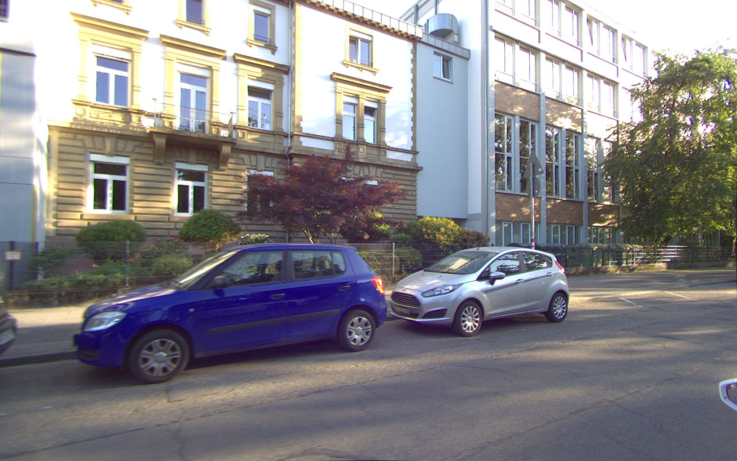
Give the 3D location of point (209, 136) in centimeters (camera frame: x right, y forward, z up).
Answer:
(-619, 1447, 356)

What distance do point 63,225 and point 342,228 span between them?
31.7ft

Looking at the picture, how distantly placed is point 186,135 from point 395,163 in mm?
9571

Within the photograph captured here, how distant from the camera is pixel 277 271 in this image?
491 centimetres

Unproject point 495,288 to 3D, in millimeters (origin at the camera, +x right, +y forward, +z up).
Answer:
(2214, 6744, -949)

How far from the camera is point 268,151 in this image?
16.7m

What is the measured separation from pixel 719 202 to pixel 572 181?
8.09 meters

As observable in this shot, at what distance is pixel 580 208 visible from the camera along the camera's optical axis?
84.5ft

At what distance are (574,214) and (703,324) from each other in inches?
796

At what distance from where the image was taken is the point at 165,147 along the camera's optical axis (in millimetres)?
14645

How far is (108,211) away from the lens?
541 inches

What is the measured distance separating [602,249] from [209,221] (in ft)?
63.2

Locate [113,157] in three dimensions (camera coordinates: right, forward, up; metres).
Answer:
(-9.48, 13.86, 2.67)

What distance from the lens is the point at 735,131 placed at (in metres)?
21.5

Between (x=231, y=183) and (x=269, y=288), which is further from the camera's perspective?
(x=231, y=183)

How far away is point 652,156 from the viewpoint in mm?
21299

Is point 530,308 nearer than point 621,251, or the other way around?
point 530,308

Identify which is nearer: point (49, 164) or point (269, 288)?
point (269, 288)

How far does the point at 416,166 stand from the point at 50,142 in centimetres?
1513

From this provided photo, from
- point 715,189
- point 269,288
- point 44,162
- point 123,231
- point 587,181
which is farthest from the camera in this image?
point 587,181

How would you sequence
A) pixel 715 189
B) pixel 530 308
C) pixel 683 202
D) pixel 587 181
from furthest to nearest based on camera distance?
pixel 587 181, pixel 683 202, pixel 715 189, pixel 530 308

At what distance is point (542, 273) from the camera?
24.4ft

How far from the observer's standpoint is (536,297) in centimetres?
728
